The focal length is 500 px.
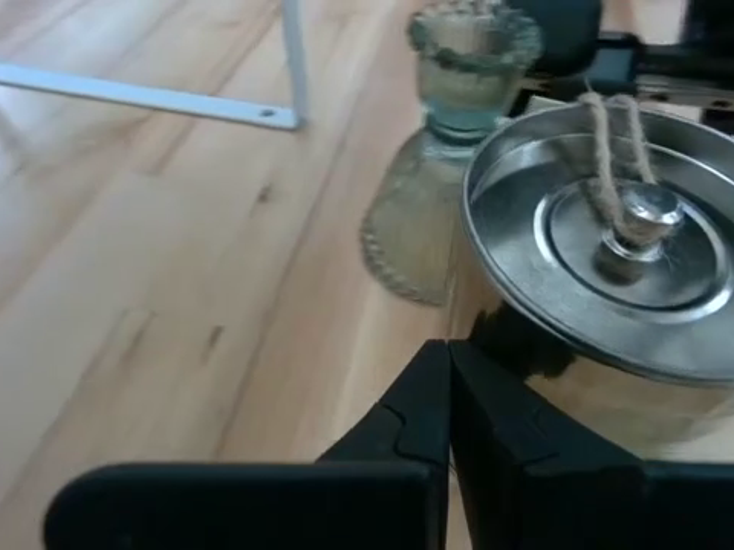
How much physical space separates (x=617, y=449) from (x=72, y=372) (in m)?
0.186

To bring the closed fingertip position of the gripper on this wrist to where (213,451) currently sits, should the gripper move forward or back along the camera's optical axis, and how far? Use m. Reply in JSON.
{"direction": "forward", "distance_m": 0.057}

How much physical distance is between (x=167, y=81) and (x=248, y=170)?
4.08 inches

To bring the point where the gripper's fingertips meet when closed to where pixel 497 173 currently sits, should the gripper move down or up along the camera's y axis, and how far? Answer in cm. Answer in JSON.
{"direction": "up", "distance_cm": 4.5}

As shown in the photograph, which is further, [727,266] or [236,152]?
[236,152]

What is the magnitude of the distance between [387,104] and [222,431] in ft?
0.668

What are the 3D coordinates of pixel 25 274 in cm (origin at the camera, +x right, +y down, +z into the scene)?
(-14.1, 0.0, 21.5)

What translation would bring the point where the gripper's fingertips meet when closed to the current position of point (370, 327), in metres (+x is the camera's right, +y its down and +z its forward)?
(-0.017, 0.000, 0.085)

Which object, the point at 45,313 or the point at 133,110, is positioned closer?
the point at 45,313

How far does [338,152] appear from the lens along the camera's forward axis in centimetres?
26.2

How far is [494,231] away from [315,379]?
0.097 metres

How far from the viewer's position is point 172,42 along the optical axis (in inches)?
13.40

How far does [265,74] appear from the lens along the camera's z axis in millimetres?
313

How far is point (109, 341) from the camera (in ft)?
0.632

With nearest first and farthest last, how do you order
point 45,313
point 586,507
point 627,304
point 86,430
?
point 586,507 → point 627,304 → point 86,430 → point 45,313

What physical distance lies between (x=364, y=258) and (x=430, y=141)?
0.062 m

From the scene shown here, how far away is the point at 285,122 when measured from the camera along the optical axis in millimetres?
276

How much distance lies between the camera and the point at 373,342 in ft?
0.620

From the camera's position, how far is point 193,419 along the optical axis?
0.172 metres

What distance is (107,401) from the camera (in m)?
0.178

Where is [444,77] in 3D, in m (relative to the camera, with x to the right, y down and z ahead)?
(0.023, -0.059, 0.146)

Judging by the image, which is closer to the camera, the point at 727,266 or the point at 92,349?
the point at 727,266

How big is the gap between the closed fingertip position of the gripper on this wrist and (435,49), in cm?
9.1

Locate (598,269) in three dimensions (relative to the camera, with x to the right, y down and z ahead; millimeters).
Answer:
(49, -1, 101)

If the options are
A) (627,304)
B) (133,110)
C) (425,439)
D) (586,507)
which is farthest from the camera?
(133,110)

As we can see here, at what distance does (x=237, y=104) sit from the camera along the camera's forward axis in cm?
29.0

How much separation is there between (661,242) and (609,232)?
12 mm
